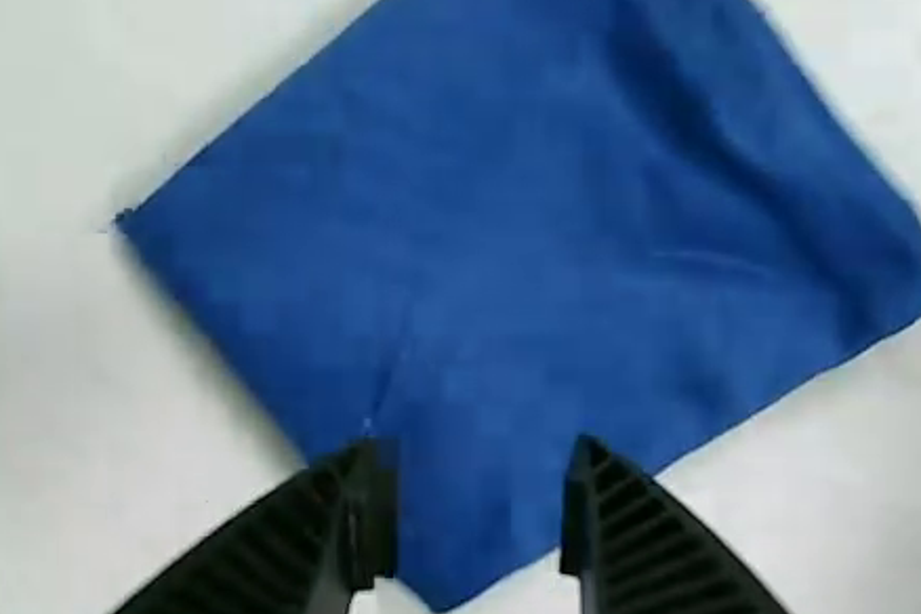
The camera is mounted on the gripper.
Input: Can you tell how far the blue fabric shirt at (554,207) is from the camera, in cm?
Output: Estimated at 26.6 cm.
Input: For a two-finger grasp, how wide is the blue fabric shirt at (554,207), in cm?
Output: Approximately 16.9 cm.
